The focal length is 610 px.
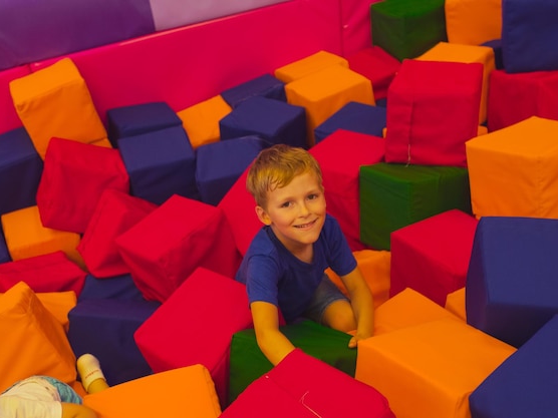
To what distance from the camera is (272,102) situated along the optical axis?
285cm

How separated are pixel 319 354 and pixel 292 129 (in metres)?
1.50

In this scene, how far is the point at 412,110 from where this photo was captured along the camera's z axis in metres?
2.07

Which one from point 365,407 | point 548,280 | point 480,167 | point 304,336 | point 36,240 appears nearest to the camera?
point 365,407

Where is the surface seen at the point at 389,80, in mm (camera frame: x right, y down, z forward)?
(595, -689, 3301)

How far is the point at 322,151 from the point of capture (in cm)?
237

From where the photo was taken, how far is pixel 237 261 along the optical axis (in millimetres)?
2250

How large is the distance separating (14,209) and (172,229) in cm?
98

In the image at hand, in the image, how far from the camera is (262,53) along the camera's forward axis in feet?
10.6

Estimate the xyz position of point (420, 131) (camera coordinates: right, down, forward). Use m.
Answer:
(0.48, -0.26, 2.10)

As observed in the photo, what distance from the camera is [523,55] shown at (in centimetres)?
246

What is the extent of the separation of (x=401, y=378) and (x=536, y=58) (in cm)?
173

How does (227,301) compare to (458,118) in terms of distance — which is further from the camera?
(458,118)

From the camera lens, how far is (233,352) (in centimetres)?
156

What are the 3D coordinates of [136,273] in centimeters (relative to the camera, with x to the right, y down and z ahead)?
(-50, 22, 213)

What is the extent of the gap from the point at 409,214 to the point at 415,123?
31 centimetres

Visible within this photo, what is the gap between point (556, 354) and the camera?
1088 mm

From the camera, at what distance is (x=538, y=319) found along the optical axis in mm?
1243

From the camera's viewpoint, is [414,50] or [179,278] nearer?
[179,278]

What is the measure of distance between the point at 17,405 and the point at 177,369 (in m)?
0.35

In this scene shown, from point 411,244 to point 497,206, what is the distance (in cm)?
29

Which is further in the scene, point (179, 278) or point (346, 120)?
point (346, 120)

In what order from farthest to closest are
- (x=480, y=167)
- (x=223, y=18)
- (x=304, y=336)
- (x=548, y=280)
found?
(x=223, y=18)
(x=480, y=167)
(x=304, y=336)
(x=548, y=280)
